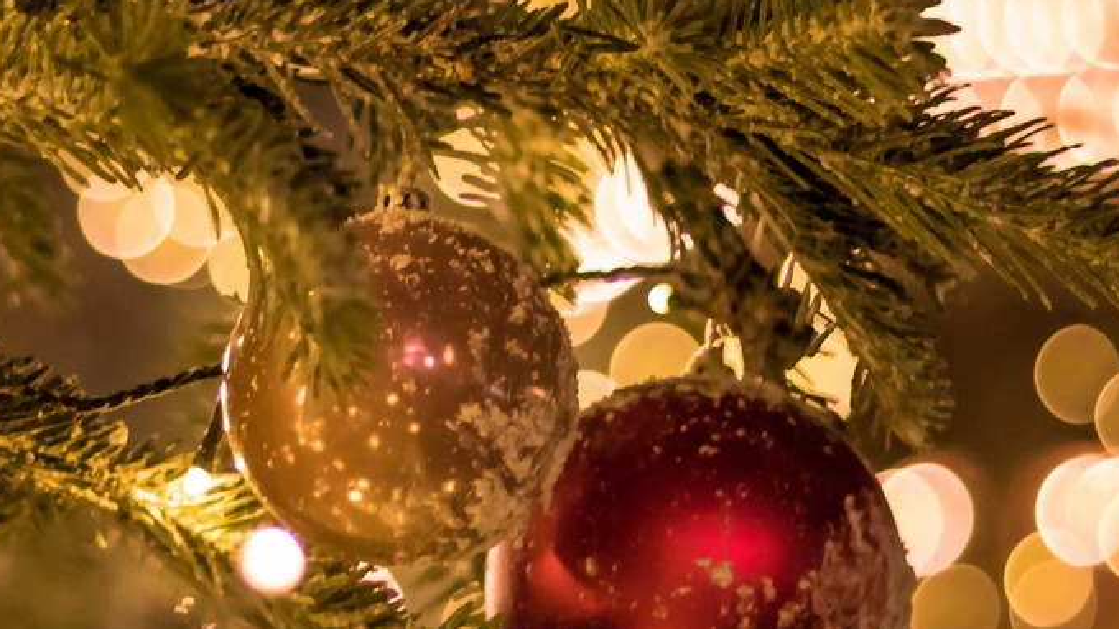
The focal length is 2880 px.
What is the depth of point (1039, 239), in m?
0.547
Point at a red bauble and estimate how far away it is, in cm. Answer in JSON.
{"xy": [708, 587], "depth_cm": 56.7}
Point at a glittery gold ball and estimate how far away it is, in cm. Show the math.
Pixel: (413, 402)
Endpoints: (282, 519), (540, 287)
Apparent size = sqrt((540 - 282)^2 + (519 - 287)^2) = 347 px
True size: about 6.8 cm
Depth = focal length * true size / apparent size = 2880 * 6.8 / 347 = 56.4 cm
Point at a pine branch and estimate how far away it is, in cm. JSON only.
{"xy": [506, 81], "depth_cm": 55.2}
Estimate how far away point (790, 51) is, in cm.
53.0
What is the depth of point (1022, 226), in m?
0.545
